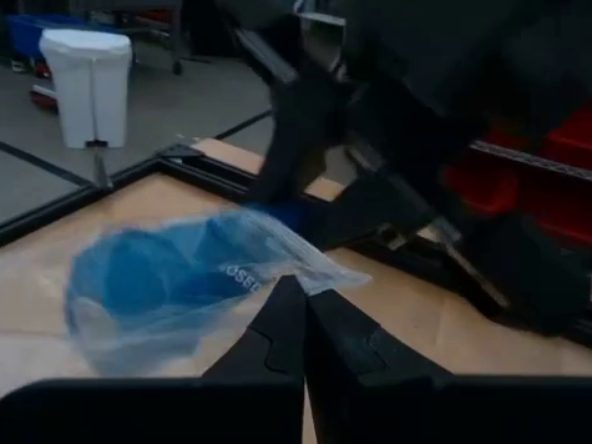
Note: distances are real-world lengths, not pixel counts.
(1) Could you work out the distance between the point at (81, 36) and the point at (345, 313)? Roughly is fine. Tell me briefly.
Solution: Roughly 248 cm in a straight line.
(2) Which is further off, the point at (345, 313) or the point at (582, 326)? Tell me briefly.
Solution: Looks like the point at (582, 326).
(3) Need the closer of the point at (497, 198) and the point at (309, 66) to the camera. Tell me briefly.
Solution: Going with the point at (309, 66).
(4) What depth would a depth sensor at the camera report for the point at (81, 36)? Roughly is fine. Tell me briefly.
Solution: Somewhere near 205 cm.
